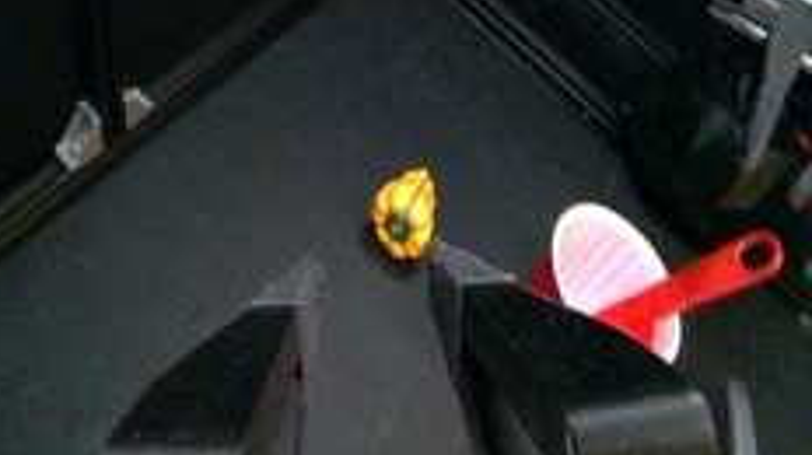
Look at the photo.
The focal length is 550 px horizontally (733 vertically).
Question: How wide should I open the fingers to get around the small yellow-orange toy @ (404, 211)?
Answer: 5 centimeters

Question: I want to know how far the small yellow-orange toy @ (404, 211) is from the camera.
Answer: 46 centimeters

